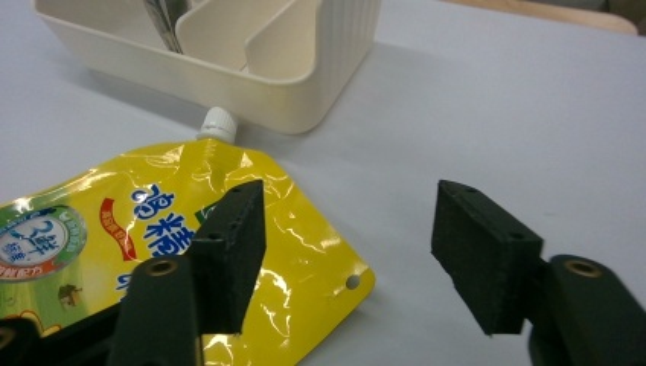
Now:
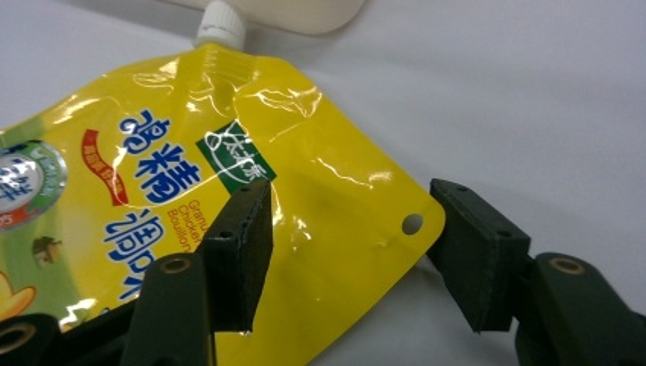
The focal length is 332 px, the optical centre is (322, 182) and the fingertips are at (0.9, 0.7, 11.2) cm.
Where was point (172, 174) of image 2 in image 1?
[174, 237]
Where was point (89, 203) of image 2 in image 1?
[104, 258]
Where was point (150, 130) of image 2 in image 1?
[157, 201]
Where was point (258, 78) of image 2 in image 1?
[244, 165]
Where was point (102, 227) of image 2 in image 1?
[115, 278]
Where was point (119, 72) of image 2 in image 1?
[134, 153]
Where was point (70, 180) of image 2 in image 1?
[90, 239]
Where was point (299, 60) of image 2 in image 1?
[276, 152]
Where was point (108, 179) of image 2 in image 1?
[121, 239]
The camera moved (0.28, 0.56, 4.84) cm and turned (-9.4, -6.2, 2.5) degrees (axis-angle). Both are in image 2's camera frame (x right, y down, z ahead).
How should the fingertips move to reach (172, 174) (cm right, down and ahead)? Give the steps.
In image 1: (174, 237)
Lens distortion: small
Without the rotation = (174, 237) rotated by (9.4, 6.2, -2.5) degrees = (218, 186)
Parallax in x = 218 - 172 = 46 px
Pixels from centre = 218 - 322 = -104 px
Depth = (focal length * move right - pixels from centre * move ahead) / parallax = (332 * 0.28 - (-104) * 4.84) / 46 = (92.96 - (-503.36)) / 46 = 596.32 / 46 = 13.0 cm
Right of the camera = (x - centre x) * depth / focal length = (172 - 322) * 13.0 / 332 = -5.9 cm
Down from the camera = (y - centre y) * depth / focal length = (174 - 182) * 13.0 / 332 = -0.3 cm
Offset = (right, down, depth) - fingertips = (-5.9, -0.3, 13.0) - (0.9, 0.7, 11.2) = (-6.8, -1.0, 1.8) cm
Between the fingers? no
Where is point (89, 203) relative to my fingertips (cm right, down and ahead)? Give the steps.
In image 1: (104, 258)
Lens distortion: small
Without the rotation = (104, 258) rotated by (9.4, 6.2, -2.5) degrees = (159, 207)
Parallax in x = 159 - 89 = 70 px
Pixels from centre = 159 - 322 = -163 px
Depth = (focal length * move right - pixels from centre * move ahead) / parallax = (332 * 0.28 - (-163) * 4.84) / 70 = (92.96 - (-788.92)) / 70 = 881.88 / 70 = 12.6 cm
Right of the camera ≈ -9.0 cm
Down from the camera ≈ 0.8 cm
Offset = (right, down, depth) - fingertips = (-9.0, 0.8, 12.6) - (0.9, 0.7, 11.2) = (-9.9, 0.1, 1.4) cm
Between the fingers? no
